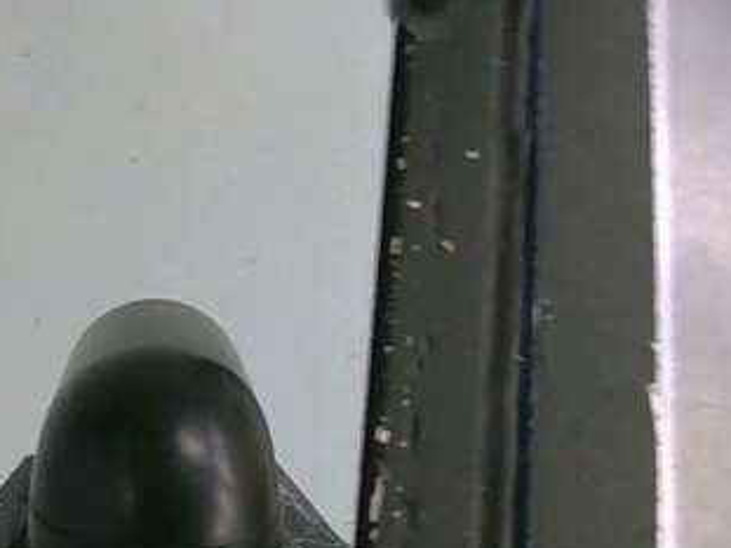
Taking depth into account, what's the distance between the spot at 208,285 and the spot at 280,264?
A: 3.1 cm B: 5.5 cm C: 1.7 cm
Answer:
A
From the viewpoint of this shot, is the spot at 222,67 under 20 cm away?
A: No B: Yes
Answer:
A
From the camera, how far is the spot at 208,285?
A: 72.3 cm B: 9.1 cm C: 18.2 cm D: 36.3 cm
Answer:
D
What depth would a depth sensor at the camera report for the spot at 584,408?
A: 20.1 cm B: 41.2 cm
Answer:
B
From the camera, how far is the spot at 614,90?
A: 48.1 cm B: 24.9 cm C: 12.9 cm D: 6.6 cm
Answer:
A
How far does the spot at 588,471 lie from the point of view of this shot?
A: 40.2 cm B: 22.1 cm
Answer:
A
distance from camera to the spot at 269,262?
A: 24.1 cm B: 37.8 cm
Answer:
B
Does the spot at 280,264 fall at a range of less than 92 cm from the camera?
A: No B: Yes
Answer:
B
